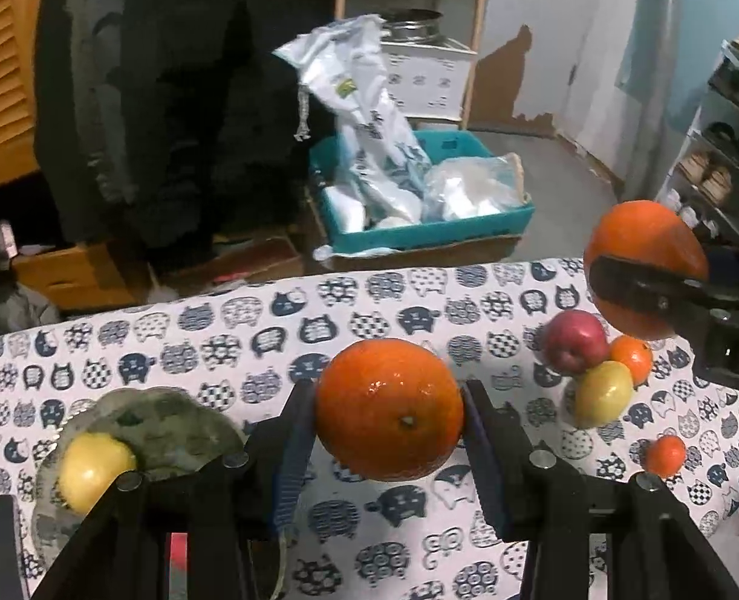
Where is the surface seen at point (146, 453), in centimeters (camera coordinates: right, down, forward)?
(-21.3, 14.6, 28.5)

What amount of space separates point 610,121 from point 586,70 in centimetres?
29.3

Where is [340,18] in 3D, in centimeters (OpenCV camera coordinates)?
(-6.2, -52.8, 54.9)

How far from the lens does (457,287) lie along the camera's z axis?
1.349ft

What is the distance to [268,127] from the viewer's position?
525 millimetres

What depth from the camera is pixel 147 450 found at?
0.286 m

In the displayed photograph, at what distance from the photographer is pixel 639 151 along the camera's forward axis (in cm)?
115.6

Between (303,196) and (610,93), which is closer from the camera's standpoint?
(303,196)

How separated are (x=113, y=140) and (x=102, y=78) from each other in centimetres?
9.7

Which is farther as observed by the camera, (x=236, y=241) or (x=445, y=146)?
(x=236, y=241)

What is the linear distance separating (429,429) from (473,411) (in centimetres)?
1.4

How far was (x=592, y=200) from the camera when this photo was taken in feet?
4.359

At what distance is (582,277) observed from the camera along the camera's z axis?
43.4 cm

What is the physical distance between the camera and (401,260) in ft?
1.846

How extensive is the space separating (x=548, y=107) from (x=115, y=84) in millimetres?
1901

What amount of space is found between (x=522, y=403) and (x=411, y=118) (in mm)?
622

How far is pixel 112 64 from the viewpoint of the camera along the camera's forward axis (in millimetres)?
325

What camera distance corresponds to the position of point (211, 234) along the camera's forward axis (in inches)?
31.51

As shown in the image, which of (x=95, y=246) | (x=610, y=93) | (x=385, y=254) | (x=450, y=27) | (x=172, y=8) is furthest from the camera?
(x=610, y=93)

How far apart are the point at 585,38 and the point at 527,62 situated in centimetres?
37.7

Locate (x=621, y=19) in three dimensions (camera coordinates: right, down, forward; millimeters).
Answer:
(1145, -1299, 1031)

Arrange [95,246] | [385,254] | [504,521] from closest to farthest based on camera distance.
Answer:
[504,521] → [385,254] → [95,246]

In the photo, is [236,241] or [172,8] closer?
[172,8]
